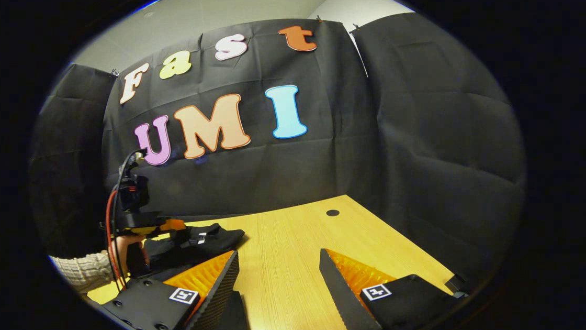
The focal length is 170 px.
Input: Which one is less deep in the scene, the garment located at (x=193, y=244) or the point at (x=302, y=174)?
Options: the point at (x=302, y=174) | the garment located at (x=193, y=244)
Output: the garment located at (x=193, y=244)
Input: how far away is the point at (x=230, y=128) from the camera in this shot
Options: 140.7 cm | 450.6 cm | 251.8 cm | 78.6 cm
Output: 78.6 cm
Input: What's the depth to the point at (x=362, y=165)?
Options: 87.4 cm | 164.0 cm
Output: 87.4 cm
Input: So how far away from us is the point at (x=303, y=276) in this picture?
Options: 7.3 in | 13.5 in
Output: 13.5 in
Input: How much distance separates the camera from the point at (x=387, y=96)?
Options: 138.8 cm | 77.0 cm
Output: 77.0 cm
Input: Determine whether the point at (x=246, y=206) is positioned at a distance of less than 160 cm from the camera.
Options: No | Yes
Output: Yes
